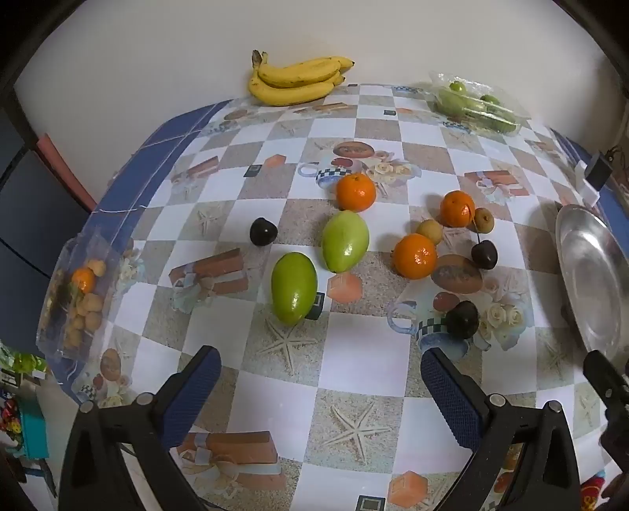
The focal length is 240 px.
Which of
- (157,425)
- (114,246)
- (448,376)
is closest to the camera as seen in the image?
(157,425)

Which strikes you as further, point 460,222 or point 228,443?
point 460,222

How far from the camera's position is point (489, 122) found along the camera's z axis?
0.283 metres

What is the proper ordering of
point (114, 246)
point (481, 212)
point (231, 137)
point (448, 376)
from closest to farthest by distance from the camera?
1. point (448, 376)
2. point (481, 212)
3. point (114, 246)
4. point (231, 137)

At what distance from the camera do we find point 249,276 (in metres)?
0.222

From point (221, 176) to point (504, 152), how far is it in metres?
0.435

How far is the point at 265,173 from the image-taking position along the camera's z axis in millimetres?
285

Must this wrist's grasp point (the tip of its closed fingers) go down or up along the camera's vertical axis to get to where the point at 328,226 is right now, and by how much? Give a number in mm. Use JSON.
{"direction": "up", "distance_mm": 76}

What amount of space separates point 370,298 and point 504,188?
239 mm

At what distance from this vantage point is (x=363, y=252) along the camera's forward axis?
195mm

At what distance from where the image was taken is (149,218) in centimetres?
29.3

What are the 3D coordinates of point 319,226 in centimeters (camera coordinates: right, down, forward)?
(0.0, -5.0, 23.7)

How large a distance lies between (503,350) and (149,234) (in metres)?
0.435

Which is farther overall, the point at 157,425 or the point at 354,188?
the point at 354,188

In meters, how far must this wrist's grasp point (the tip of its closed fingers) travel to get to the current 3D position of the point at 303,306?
0.049

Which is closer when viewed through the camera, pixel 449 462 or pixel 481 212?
pixel 449 462

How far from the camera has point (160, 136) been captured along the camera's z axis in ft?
1.480

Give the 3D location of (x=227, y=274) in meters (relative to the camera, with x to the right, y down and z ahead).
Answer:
(-0.090, -0.002, 0.227)

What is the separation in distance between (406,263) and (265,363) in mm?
138

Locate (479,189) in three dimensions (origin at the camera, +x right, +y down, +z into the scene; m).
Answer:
(0.195, -0.106, 0.232)

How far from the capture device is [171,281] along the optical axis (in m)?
0.235

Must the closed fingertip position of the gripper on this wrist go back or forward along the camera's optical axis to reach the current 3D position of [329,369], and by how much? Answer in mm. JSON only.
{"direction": "forward", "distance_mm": 45}

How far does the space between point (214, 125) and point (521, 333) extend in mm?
592

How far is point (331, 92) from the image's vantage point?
0.393 metres

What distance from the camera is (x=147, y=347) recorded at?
0.202 meters

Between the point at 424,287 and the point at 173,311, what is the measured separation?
244 mm

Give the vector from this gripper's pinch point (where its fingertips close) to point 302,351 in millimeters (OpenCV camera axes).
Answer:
(-12, 24, 54)
